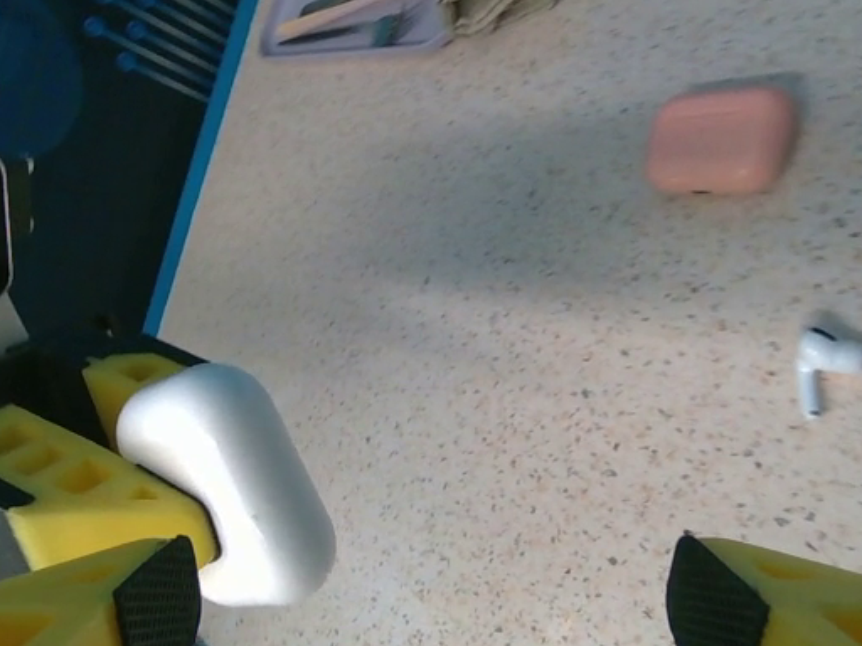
Q: Am I right that the pink case is wider than 3 centimetres?
A: Yes
Q: Camera distance of the pink case? In cm, please.
A: 26.7 centimetres
